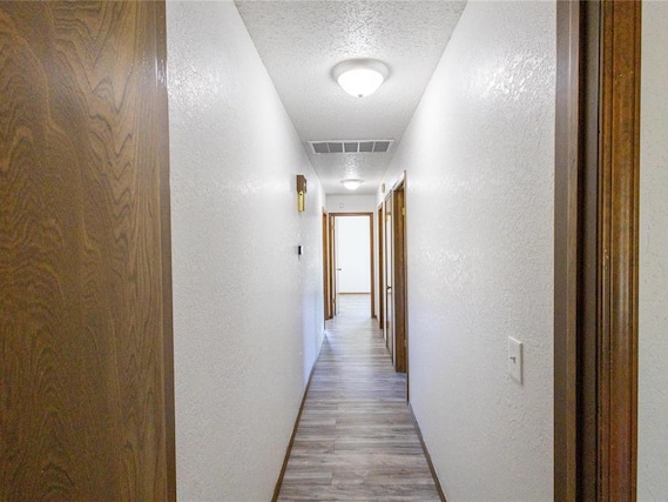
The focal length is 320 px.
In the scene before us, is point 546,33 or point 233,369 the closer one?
point 546,33

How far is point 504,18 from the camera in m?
1.00

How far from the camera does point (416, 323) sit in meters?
2.50

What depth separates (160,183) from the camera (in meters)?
0.69

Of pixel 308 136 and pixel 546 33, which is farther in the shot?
pixel 308 136

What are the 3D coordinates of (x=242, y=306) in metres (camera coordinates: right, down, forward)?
(-0.38, 0.23, 1.34)

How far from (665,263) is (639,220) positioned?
124mm

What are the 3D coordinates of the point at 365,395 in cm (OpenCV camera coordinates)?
(31, 138, 306)

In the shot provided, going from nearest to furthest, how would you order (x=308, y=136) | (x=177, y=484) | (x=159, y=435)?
(x=159, y=435) < (x=177, y=484) < (x=308, y=136)

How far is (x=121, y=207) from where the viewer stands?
620 millimetres

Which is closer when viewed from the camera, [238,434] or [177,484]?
[177,484]

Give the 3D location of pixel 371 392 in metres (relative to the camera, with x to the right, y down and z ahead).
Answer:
(0.37, 1.38, 3.13)

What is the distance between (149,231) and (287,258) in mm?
1686

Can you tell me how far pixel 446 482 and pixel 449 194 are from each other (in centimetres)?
152

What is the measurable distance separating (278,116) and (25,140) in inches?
68.8

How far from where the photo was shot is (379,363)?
12.6 feet

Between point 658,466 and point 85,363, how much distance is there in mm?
1111

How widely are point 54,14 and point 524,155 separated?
3.54 ft

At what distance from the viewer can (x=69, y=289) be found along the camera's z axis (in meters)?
0.59

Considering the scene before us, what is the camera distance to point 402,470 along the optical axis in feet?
6.62

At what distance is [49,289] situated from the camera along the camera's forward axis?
58cm

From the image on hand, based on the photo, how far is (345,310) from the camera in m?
7.15

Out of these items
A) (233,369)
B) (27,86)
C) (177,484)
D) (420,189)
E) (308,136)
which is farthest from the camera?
(308,136)
